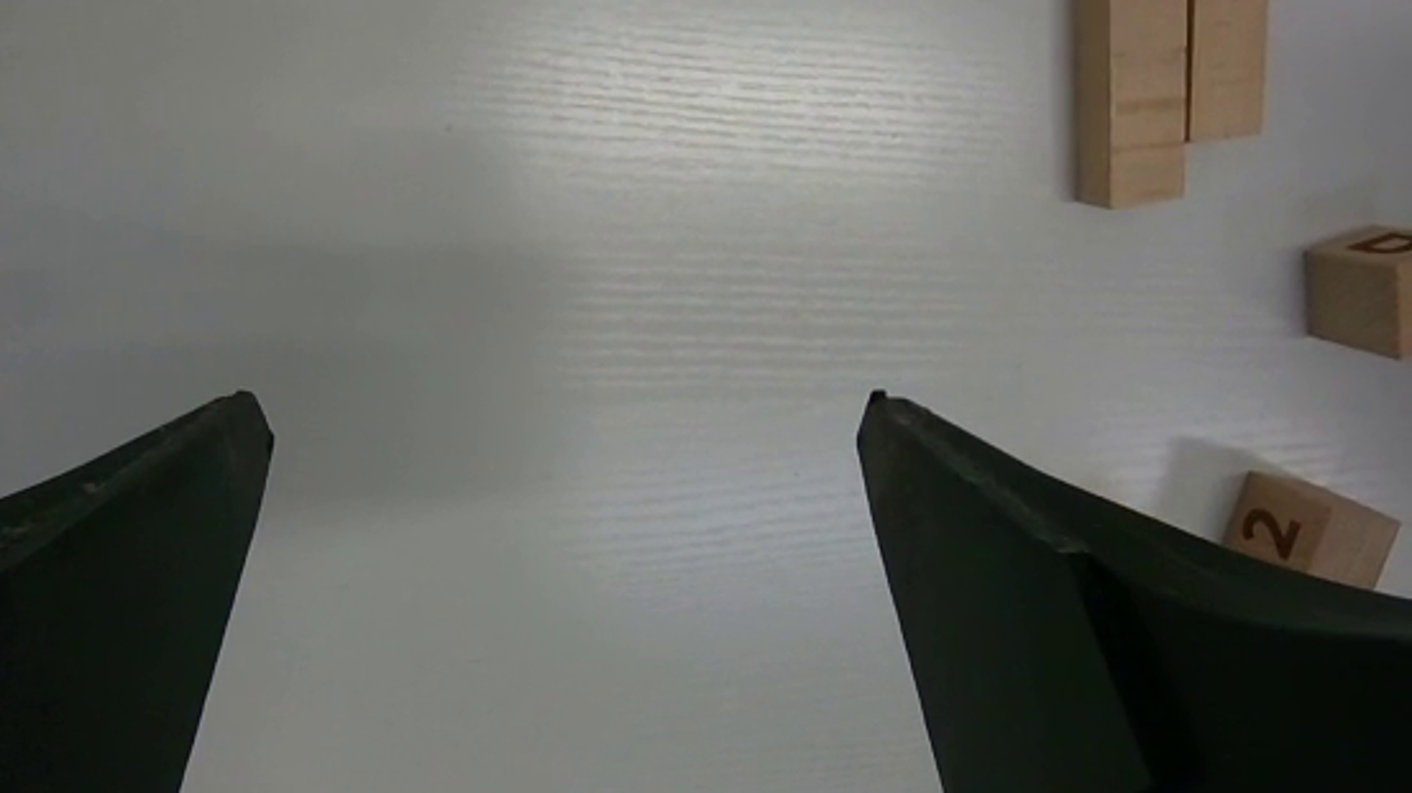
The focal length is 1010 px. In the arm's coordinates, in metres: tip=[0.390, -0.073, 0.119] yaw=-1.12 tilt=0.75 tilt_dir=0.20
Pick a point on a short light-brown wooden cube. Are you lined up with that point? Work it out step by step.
Short light-brown wooden cube: pixel (1357, 277)
Where the gripper would land, going straight down: (478, 303)
Offset right in the picture ≈ 0.261 m
Offset up in the picture ≈ -0.002 m
Picture right, in the arm's axes = (cos(yaw), sin(yaw)) = (cos(-1.12), sin(-1.12)) = (0.436, -0.900)
Picture up, in the arm's axes = (-sin(yaw), cos(yaw)) = (0.900, 0.436)
Move = offset right · picture right + offset up · picture up = 0.261 · (0.436, -0.900) + (-0.002) · (0.900, 0.436) = (0.112, -0.236) m
Target = tip + move = (0.390, -0.073) + (0.112, -0.236) = (0.502, -0.309) m
Distance to move = √(0.112² + (-0.236)²) = 0.261 m
Lined up (within 0.02 m)? 0.261 ≥ 0.02, so no
